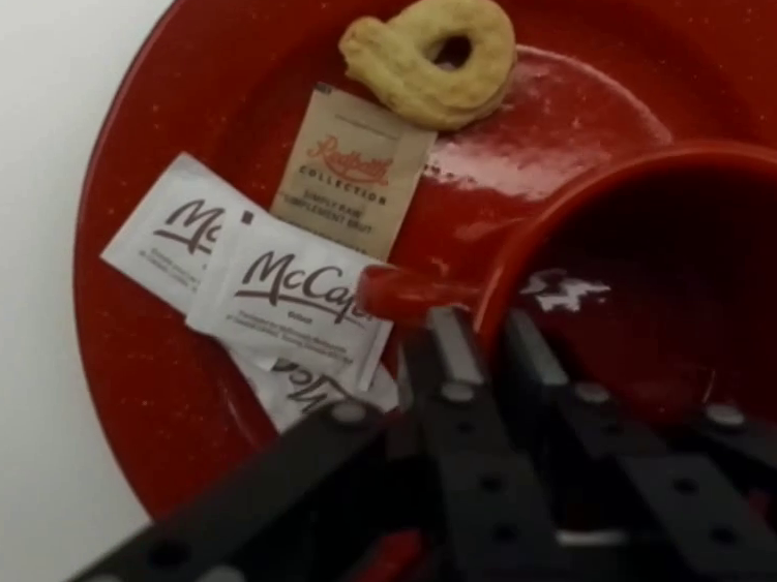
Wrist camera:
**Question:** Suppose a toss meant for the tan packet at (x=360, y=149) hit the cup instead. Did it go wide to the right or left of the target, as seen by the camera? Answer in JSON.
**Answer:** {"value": "right"}

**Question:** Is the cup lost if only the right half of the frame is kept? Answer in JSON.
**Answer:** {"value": "no"}

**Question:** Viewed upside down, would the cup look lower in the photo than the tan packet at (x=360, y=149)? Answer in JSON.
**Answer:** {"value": "no"}

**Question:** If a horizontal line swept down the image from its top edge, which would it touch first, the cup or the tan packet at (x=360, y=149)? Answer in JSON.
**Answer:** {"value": "the tan packet"}

